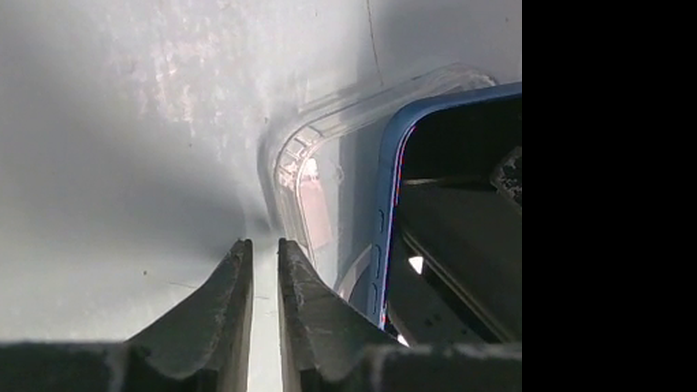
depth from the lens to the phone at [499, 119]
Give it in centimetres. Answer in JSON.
{"value_cm": 14.0}
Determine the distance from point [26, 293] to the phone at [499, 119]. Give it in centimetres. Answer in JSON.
{"value_cm": 12.6}
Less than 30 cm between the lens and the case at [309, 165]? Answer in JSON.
{"value": true}
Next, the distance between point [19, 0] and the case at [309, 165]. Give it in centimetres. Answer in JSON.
{"value_cm": 7.6}
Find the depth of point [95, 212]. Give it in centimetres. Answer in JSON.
{"value_cm": 12.0}
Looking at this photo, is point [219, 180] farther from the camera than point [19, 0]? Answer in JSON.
{"value": true}
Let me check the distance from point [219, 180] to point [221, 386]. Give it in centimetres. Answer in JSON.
{"value_cm": 7.3}
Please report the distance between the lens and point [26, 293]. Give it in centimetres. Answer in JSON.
{"value_cm": 12.1}
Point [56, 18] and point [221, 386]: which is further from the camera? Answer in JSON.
{"value": "point [56, 18]"}
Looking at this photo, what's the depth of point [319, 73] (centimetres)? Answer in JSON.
{"value_cm": 13.0}
